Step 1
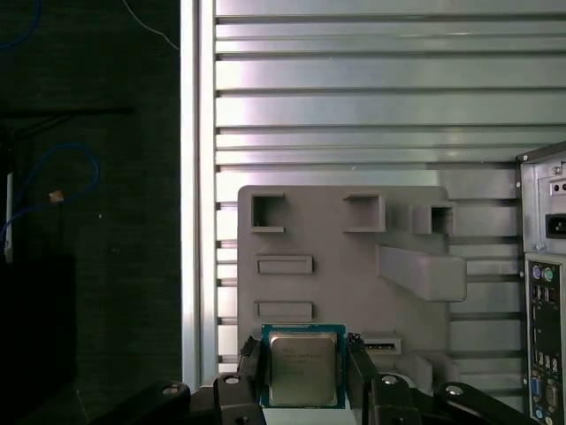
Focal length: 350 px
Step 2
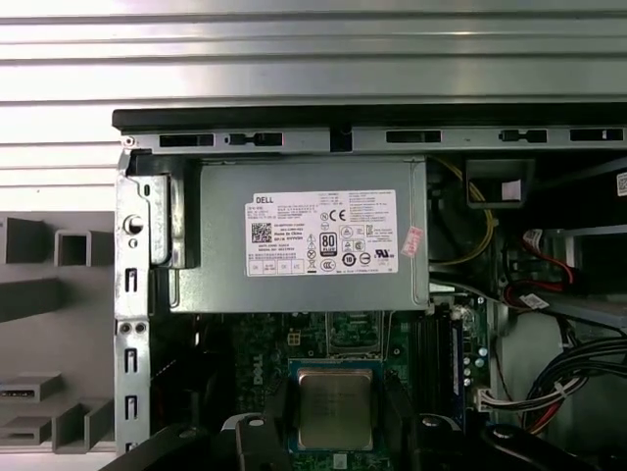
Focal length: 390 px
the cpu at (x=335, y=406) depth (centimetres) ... 14.9
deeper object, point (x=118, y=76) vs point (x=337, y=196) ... point (x=118, y=76)
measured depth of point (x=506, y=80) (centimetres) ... 36.1
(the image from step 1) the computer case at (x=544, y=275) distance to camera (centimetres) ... 33.0
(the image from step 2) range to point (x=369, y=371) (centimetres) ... 15.0
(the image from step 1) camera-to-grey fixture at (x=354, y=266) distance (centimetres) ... 35.9
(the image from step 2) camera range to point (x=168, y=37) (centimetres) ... 36.3
